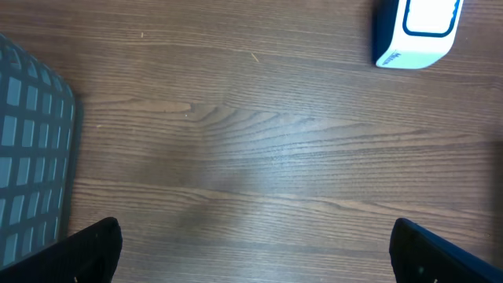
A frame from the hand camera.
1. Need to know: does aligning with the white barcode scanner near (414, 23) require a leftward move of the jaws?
Nope
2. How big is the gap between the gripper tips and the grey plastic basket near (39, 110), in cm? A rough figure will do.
It measures 30 centimetres.
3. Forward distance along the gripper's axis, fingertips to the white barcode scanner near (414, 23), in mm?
About 311 millimetres, forward only.
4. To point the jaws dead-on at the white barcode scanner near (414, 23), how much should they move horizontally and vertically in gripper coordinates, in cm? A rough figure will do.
The gripper should go 22 centimetres right and 7 centimetres up.
